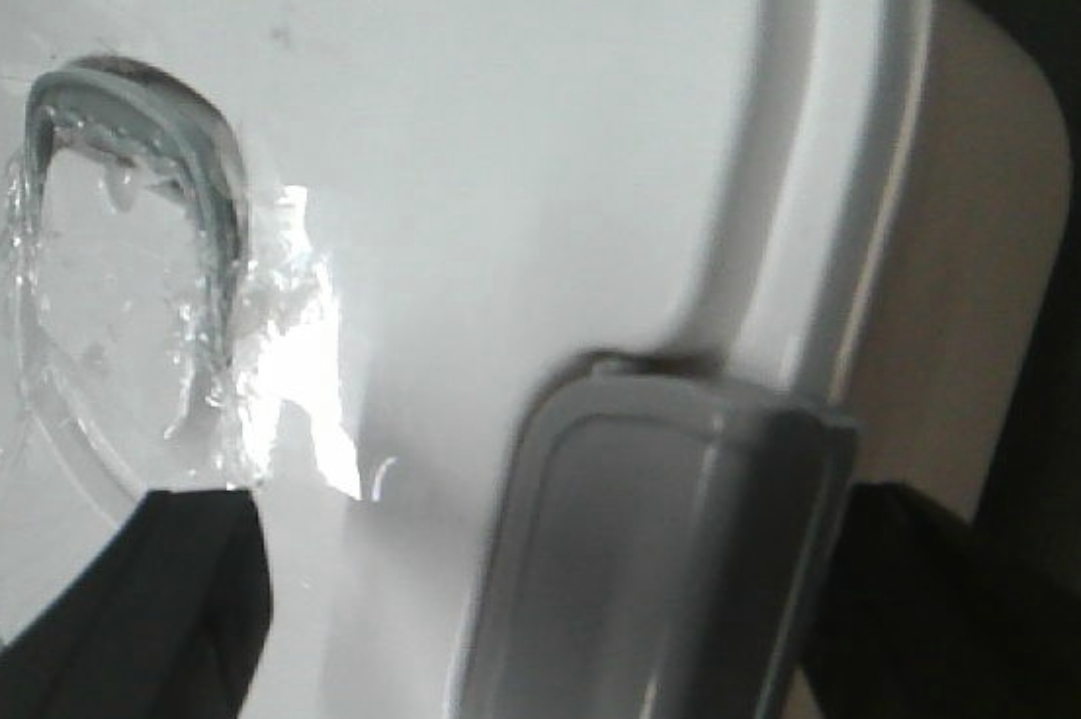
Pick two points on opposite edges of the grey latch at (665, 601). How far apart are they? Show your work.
Physical size ≈ 3.6 cm
Edges: (487, 554), (799, 637)
Size in pixels = √((799 - 487)² + (637 - 554)²) = 323 px
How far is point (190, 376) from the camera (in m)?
0.184
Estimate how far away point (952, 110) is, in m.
0.129
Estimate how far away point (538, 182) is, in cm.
11.5
